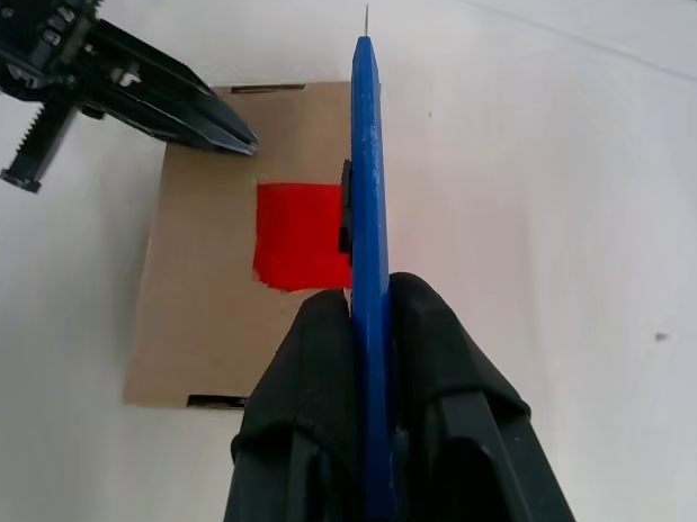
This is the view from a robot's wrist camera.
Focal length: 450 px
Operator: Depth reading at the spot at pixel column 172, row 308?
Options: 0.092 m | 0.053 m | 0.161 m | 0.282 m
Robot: 0.161 m
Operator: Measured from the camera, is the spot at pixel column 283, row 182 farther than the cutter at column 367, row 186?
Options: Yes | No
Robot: Yes
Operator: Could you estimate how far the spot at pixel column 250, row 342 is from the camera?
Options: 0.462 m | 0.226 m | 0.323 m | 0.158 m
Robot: 0.158 m
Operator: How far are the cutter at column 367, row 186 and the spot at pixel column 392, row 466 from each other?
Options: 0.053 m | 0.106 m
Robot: 0.053 m
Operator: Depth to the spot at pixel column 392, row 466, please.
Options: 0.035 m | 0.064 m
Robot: 0.064 m
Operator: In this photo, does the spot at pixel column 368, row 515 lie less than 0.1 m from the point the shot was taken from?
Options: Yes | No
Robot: Yes
